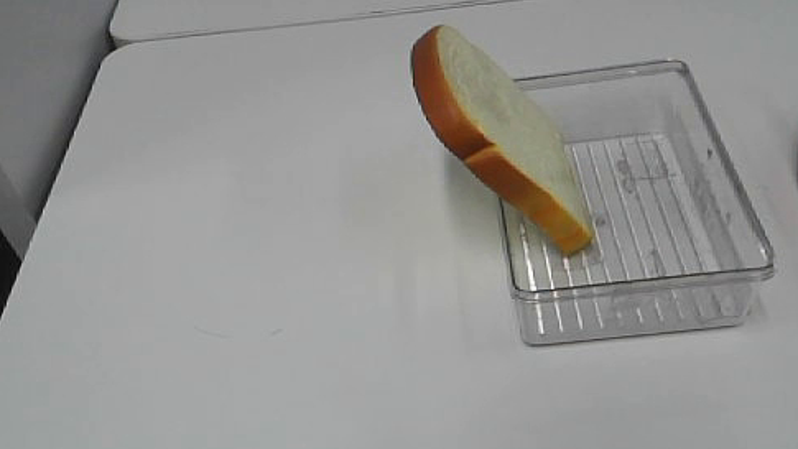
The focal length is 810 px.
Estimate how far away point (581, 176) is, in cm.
53.4
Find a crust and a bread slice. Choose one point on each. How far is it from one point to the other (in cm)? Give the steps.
Crust: at (453, 125), depth: about 41.8 cm
Bread slice: at (486, 120), depth: about 43.3 cm
Gap across the image: about 1.9 cm
Depth gap = 43.3 - 41.8 = 1.5 cm
Total distance = sqrt(gap across the image^2 + depth gap^2) = sqrt(1.9^2 + 1.5^2) = 2.4 cm
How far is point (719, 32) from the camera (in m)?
0.623
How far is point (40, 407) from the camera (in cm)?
45.4
